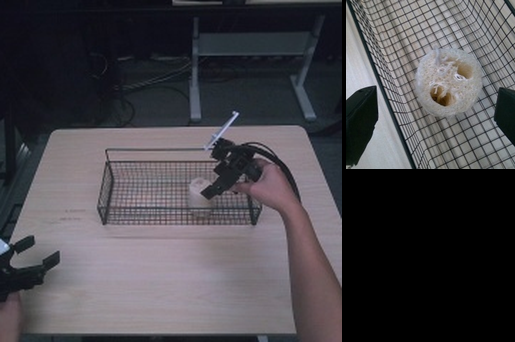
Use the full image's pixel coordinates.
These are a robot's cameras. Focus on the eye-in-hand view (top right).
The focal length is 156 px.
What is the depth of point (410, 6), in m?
0.249
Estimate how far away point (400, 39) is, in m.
0.240
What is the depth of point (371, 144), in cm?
21.3
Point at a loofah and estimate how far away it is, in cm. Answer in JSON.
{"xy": [448, 82], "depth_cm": 13.8}
